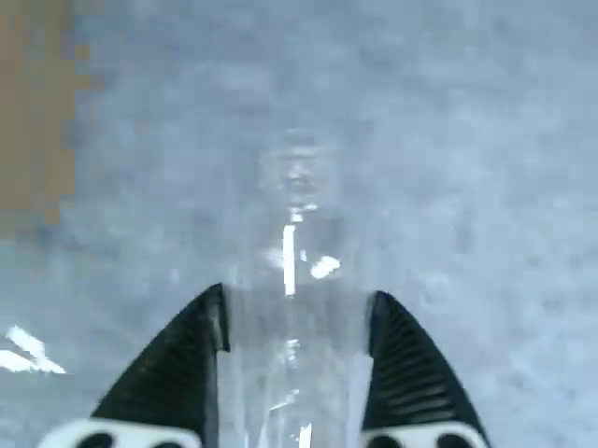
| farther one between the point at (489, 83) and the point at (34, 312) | The point at (34, 312) |
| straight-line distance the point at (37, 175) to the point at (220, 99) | 0.06 meters |
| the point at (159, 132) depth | 0.11 meters |
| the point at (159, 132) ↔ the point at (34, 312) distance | 0.08 meters |
